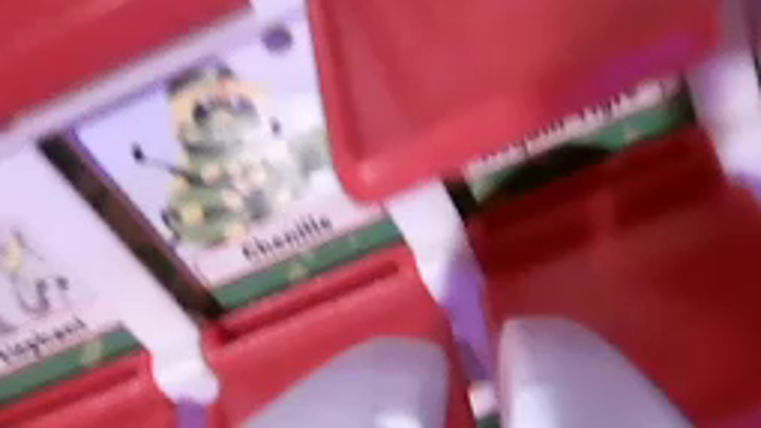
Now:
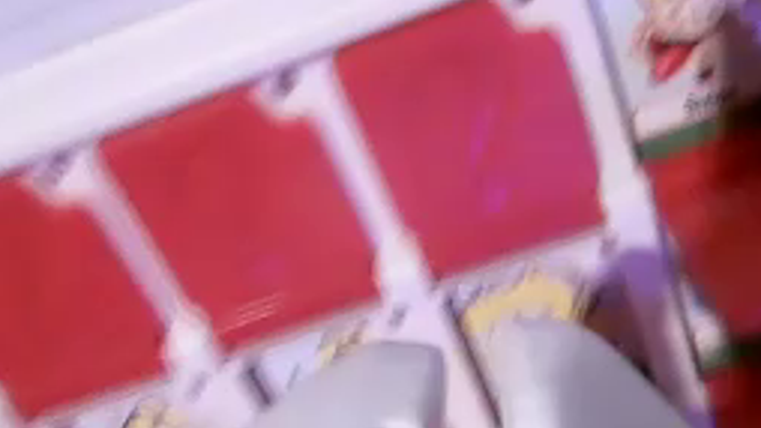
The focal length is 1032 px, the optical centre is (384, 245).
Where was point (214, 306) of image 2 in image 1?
out of view
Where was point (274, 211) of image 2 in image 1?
out of view
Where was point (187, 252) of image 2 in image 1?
out of view
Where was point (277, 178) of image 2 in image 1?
out of view
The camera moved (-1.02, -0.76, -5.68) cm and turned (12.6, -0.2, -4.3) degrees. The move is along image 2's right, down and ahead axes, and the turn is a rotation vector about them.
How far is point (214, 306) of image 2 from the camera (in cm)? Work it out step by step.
In image 1: out of view, so can't triangulate
Estimated depth ≈ 14.0 cm
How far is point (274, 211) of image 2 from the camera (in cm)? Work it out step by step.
In image 1: out of view, so can't triangulate
Estimated depth ≈ 13.3 cm
